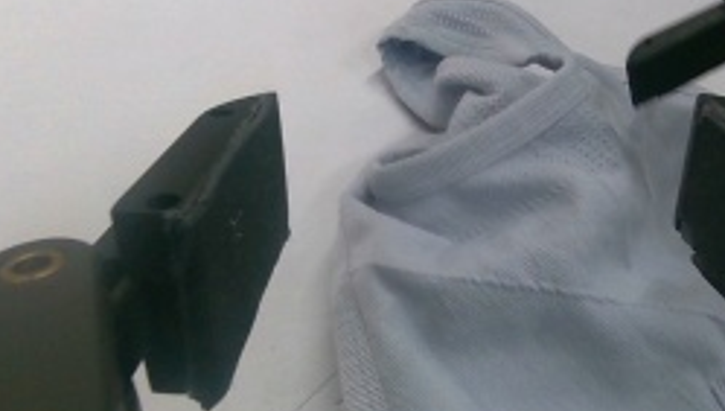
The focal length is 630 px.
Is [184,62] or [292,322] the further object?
[184,62]

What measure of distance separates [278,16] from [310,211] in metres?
0.132

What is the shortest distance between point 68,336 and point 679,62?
0.683 feet

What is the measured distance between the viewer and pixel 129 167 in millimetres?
263

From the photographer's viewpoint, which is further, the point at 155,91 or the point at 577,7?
the point at 577,7

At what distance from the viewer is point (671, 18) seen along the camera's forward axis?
1.429 ft

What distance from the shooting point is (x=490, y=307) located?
21.7 cm

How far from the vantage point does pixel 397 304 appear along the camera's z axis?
0.703 feet

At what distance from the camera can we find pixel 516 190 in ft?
0.775

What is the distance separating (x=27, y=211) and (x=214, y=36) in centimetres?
12.7

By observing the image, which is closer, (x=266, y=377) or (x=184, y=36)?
(x=266, y=377)

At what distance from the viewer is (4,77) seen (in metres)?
0.281

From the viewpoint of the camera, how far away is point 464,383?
0.690 feet

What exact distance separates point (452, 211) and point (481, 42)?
12.2cm

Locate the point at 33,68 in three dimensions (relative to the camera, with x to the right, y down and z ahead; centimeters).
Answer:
(-13.9, -5.9, 28.8)

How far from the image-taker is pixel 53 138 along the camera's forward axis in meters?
0.266

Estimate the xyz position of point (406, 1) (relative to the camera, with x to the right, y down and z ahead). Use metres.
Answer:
(0.027, -0.123, 0.378)

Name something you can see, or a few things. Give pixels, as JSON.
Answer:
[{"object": "garment", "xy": [525, 287]}]
